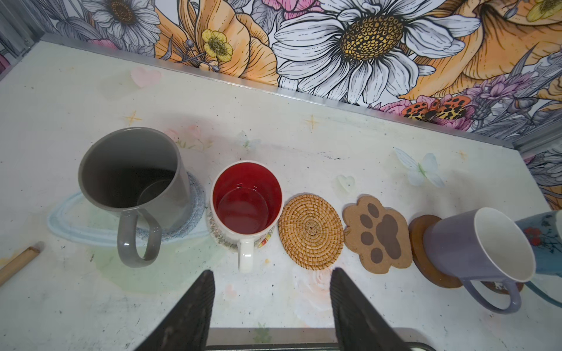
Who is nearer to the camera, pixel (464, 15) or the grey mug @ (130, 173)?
the grey mug @ (130, 173)
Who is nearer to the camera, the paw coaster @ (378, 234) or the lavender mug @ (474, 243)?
the lavender mug
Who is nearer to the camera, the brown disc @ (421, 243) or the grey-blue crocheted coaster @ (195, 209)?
the grey-blue crocheted coaster
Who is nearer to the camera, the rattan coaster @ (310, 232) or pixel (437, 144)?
the rattan coaster @ (310, 232)
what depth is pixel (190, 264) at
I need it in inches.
10.3 in
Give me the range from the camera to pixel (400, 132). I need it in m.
0.459 m
